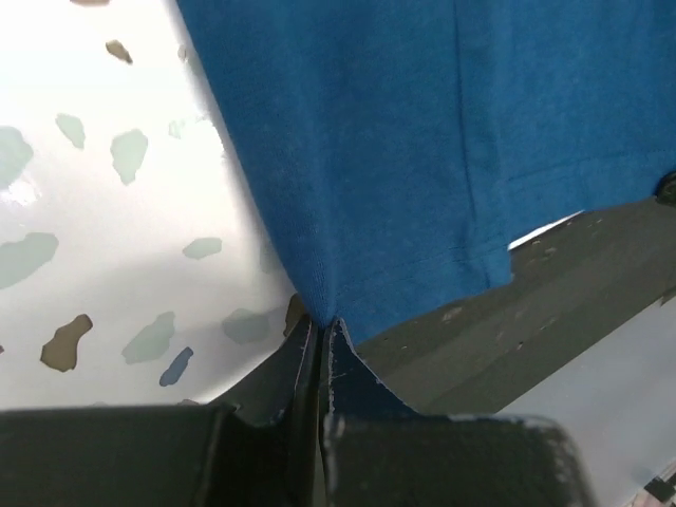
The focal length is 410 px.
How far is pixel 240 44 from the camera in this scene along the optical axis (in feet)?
0.350

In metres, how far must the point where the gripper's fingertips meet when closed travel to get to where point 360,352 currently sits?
0.036

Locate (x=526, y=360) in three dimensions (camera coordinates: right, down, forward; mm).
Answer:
(111, 63, 250)

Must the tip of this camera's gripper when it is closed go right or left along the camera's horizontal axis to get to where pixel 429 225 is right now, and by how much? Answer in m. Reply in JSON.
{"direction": "right", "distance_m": 0.041}

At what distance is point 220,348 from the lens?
14.4 centimetres

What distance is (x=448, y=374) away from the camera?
21.4 centimetres

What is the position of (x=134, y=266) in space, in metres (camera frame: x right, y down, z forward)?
(-0.061, 0.003, 0.118)

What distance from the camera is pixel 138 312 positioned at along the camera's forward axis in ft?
0.407

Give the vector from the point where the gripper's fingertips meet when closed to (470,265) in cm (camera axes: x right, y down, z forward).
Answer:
(6.2, -2.1, 2.7)

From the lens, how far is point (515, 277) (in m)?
0.212

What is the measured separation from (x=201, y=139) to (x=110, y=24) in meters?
0.032

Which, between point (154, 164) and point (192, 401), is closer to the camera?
point (154, 164)

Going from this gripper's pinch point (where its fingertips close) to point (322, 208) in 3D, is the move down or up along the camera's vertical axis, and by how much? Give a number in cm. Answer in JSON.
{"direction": "up", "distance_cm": 4.0}

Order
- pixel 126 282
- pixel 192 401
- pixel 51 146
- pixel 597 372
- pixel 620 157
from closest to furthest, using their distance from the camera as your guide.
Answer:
pixel 51 146
pixel 126 282
pixel 192 401
pixel 620 157
pixel 597 372

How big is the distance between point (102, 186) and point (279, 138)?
4.9 cm

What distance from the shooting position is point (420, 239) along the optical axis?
0.534ft

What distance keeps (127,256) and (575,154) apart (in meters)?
0.191

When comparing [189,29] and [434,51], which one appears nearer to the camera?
[189,29]

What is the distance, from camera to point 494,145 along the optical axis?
6.37 inches

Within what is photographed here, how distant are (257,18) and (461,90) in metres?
0.077

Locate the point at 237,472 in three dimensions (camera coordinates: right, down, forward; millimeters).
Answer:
(-11, 22, 41)

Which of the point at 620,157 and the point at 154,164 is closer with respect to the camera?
the point at 154,164

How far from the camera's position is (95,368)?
12.4 cm

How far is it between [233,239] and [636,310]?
311 millimetres

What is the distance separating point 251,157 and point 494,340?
0.168 meters

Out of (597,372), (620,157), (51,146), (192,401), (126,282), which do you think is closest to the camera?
(51,146)

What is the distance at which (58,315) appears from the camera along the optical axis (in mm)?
113
